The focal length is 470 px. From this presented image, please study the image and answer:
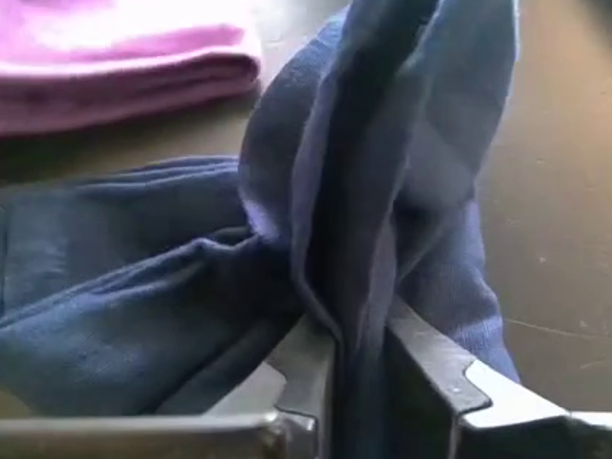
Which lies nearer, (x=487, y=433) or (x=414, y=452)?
(x=487, y=433)

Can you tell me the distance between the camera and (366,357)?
8.6 cm

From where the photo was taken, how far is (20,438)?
0.115 ft

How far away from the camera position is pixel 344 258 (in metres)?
0.091

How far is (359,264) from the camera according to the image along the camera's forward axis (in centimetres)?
9.0

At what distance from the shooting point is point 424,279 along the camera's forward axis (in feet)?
0.353

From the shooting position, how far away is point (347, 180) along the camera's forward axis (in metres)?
0.093

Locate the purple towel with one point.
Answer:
(35, 46)

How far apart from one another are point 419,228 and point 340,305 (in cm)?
2.6

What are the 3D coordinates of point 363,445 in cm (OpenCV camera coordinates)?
(1.1, 4.0, 8.5)

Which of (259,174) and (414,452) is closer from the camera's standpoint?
(414,452)

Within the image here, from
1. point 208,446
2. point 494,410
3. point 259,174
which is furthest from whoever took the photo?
point 259,174

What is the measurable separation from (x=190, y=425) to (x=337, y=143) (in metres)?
0.069

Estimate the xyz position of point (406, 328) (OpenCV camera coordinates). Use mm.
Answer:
(19, 19, 87)

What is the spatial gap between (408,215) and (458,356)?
3.5 cm

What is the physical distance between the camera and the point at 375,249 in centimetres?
8.9

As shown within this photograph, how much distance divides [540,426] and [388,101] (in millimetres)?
66

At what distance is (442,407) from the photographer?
6.2 centimetres
